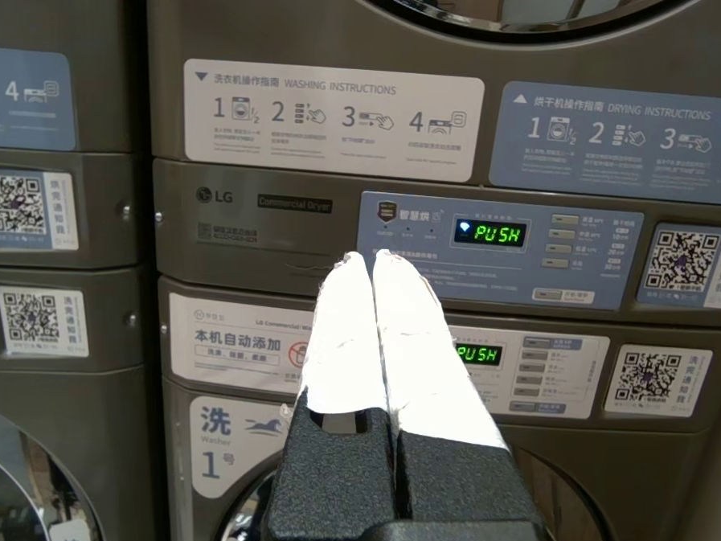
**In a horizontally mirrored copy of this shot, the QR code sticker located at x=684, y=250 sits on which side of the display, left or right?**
Left

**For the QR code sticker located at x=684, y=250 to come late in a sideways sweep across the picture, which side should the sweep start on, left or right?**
Left

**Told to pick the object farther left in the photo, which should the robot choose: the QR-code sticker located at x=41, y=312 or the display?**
The QR-code sticker

